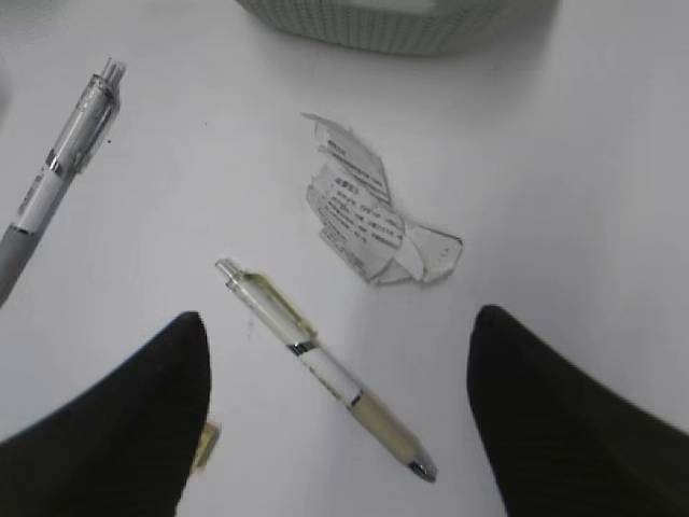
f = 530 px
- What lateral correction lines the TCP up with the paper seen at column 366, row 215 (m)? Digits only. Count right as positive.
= +0.013
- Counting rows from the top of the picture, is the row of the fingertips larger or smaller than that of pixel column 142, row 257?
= larger
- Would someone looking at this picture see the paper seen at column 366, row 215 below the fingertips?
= no
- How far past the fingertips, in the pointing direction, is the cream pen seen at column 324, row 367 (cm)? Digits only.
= 10.4
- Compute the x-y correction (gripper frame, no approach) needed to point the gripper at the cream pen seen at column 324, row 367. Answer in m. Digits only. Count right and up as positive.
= [-0.006, -0.087]
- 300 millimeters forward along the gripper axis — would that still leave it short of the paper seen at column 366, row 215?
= no
